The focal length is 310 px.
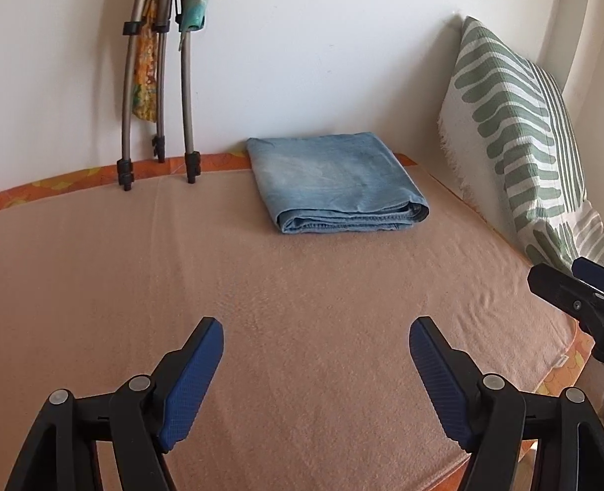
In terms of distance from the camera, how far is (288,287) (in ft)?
1.026

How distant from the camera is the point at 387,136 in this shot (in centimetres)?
65.4

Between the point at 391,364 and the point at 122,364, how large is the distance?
0.240 metres

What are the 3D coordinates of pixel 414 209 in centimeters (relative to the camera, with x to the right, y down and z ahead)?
(16.1, -5.2, 41.9)

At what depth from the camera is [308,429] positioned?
0.678 ft

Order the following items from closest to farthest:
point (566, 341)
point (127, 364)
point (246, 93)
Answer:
1. point (127, 364)
2. point (566, 341)
3. point (246, 93)

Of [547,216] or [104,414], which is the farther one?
[547,216]

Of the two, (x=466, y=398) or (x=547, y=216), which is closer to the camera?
(x=466, y=398)

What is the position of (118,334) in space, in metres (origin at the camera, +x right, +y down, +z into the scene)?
(-0.164, 0.079, 0.231)

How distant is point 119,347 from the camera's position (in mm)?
222

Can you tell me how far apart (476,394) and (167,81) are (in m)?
0.531

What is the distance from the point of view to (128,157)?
36.8 centimetres

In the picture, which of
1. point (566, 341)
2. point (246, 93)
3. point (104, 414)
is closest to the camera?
point (104, 414)

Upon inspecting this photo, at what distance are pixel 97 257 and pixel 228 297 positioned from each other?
163 millimetres

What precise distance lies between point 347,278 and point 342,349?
0.307ft

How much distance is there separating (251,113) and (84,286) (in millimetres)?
394

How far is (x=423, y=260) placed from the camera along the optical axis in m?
0.391

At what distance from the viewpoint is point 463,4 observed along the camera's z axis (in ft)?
1.536

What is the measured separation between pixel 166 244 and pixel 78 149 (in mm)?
297

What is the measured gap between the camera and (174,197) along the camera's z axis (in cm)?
39.8

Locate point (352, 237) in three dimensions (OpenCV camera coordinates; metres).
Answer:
(0.065, -0.011, 0.396)

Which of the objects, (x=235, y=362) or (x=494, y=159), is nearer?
(x=235, y=362)

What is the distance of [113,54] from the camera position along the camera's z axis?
1.118 ft
